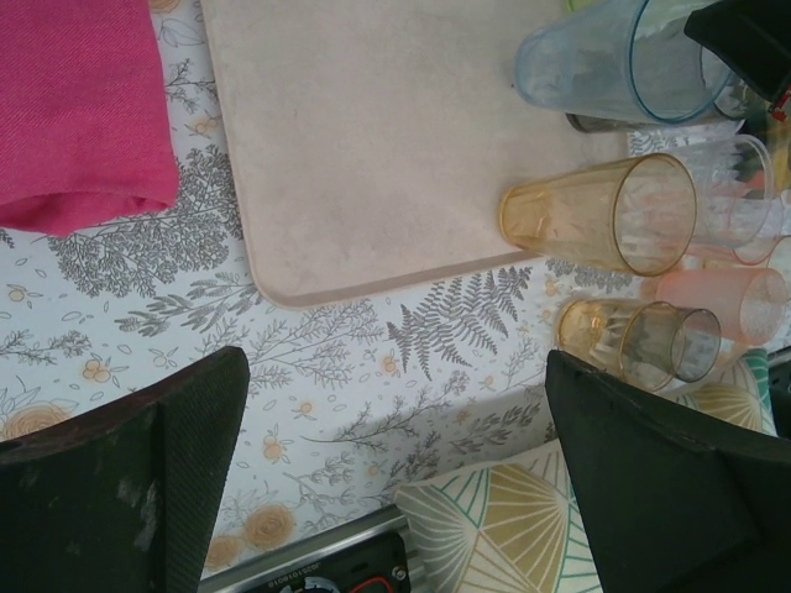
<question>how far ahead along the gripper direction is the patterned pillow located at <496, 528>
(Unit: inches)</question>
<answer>0.8</answer>
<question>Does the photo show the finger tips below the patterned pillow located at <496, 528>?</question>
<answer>nope</answer>
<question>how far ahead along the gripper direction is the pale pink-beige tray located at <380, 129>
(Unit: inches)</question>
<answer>10.4</answer>
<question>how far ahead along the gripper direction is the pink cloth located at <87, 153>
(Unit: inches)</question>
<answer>6.2</answer>
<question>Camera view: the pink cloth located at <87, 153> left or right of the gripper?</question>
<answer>left</answer>
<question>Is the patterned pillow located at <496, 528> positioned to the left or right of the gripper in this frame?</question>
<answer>right</answer>
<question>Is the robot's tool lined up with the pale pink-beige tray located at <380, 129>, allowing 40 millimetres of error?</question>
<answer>nope</answer>
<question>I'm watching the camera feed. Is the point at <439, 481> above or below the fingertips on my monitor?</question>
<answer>below</answer>
